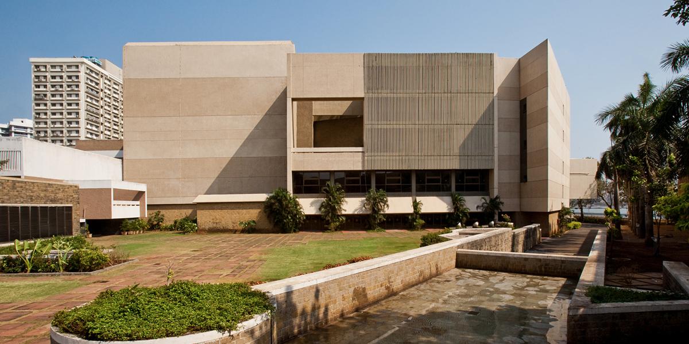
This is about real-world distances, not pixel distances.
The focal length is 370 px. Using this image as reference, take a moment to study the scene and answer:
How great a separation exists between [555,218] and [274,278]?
30.0 meters

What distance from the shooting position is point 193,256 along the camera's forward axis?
15.9m

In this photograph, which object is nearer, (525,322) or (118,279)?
(525,322)

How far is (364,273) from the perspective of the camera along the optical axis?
31.1 ft

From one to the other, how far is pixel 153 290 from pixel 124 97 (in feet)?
98.0

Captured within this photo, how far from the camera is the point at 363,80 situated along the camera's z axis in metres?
28.8

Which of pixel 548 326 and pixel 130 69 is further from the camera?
pixel 130 69

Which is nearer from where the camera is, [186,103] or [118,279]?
[118,279]

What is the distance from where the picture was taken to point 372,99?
29.0 metres

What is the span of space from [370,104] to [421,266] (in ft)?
61.8

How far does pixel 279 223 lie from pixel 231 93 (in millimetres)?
12001

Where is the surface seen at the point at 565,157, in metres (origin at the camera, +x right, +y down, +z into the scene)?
(21.28, -1.38, 35.56)

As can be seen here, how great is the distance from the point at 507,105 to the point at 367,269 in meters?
26.2

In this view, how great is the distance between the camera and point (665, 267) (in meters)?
10.2

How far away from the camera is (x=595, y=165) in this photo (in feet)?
152

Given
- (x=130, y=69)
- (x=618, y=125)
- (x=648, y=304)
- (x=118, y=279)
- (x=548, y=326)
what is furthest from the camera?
(x=130, y=69)

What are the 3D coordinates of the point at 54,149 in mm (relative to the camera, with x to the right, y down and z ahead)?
(-19962, -1580, 25438)

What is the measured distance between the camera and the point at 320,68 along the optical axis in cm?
2812

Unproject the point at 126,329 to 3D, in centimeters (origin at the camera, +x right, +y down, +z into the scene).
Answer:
(-298, 216, 505)

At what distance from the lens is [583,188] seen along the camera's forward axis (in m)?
46.5

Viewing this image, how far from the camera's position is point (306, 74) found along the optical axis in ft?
92.3

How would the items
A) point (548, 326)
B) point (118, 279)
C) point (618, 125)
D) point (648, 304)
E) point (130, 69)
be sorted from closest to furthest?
1. point (648, 304)
2. point (548, 326)
3. point (118, 279)
4. point (618, 125)
5. point (130, 69)

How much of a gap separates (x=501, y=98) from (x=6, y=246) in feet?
107
